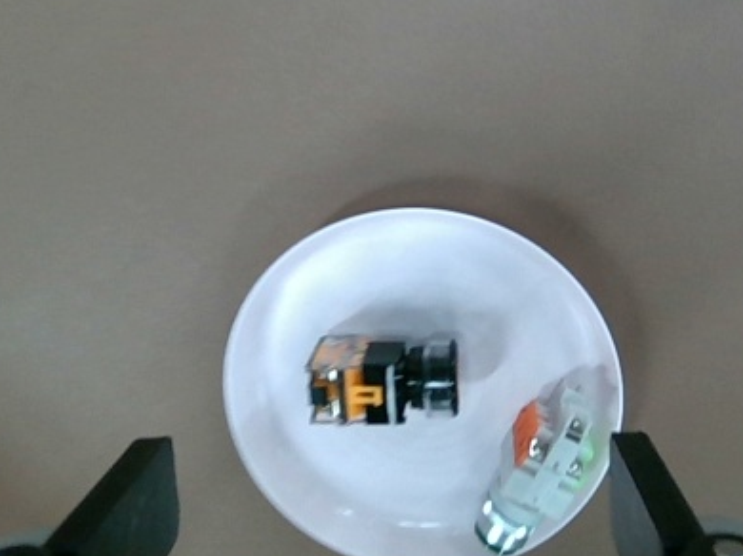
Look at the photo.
What side-to-side motion aligns the claw with the pink plate located at (275,313) in centimetres? Digits only. Positive means right.
Answer: -6.7
What side-to-side motion aligns the claw with the orange switch located at (381,379) in centimetres? Digits only. Use signs: + is right.
Answer: -1.4
Question for the scene: gripper goes 30 cm ahead in its facing direction — is the pink plate located at (275,313) still beyond it? Return a boolean.
Answer: False
Robot, how far forward along the approach axis is the orange switch located at (381,379) from your fingertips in centimetres? Digits only.
Answer: 15.7
